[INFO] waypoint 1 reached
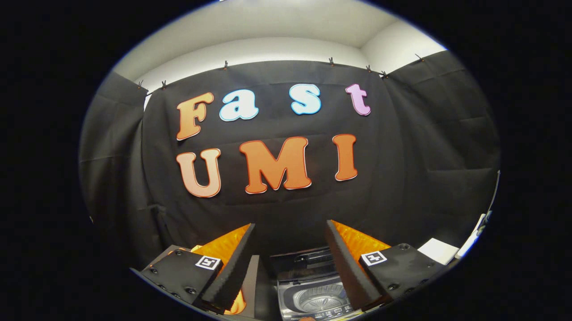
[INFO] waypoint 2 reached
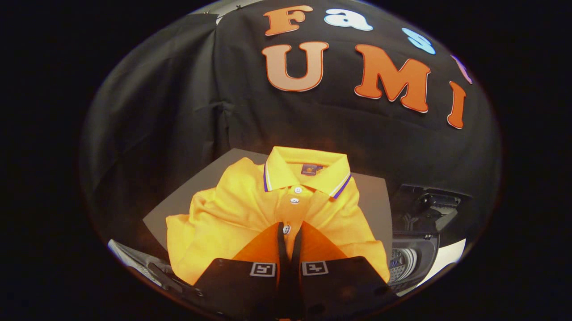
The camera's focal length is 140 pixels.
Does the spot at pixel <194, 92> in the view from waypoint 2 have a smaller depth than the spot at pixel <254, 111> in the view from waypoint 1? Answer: Yep.
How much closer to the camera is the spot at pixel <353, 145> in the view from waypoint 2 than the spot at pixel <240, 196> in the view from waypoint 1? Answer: 0.132 m.
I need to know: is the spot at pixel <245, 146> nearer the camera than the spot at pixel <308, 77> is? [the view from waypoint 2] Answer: Nope.
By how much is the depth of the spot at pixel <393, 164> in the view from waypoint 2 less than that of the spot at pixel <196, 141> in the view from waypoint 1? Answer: 0.121 m.
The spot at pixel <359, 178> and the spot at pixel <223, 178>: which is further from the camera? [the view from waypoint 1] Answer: The spot at pixel <359, 178>.
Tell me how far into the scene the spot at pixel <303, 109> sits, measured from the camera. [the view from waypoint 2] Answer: Roughly 0.623 m.
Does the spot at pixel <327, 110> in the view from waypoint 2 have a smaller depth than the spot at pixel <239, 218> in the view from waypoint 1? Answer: Yep.
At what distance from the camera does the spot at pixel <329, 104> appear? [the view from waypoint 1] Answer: Roughly 0.866 m.
